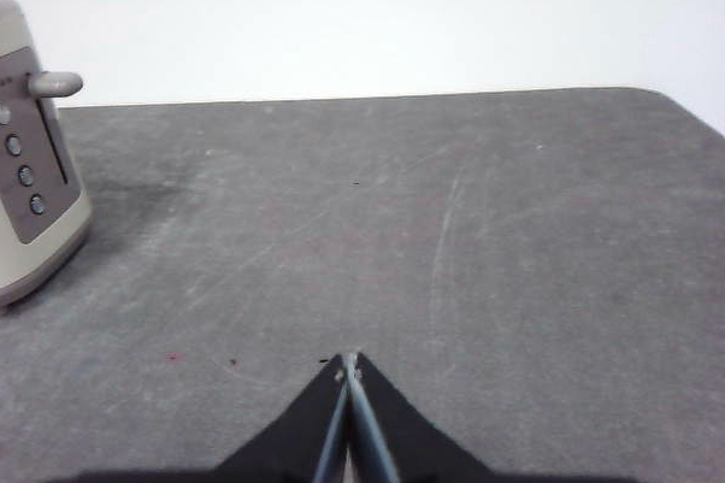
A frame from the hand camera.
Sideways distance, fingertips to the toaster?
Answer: 21.1 cm left
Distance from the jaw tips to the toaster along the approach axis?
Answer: 23.9 cm
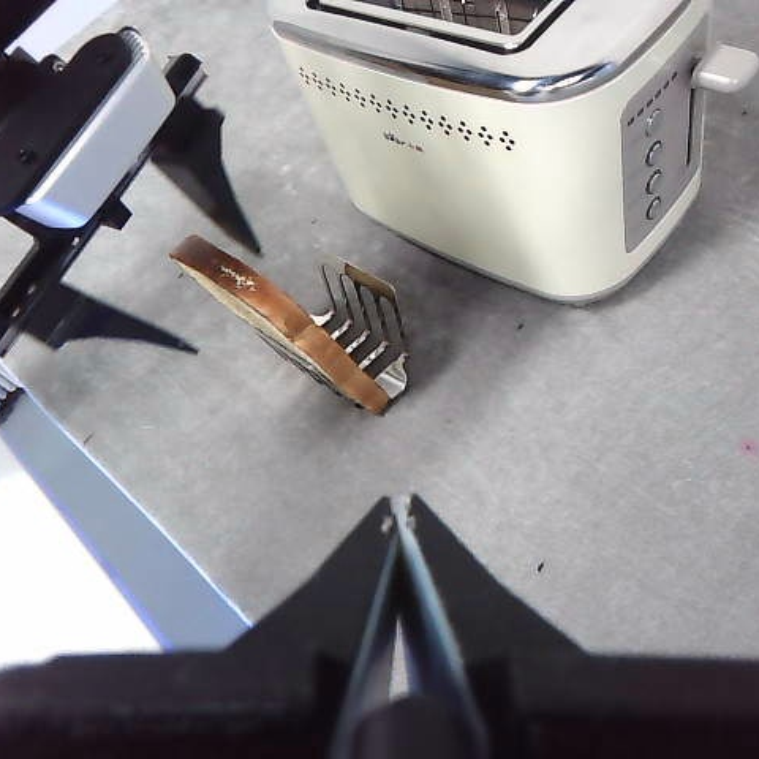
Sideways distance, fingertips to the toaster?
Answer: 6.0 cm right
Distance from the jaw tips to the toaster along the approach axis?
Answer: 27.0 cm
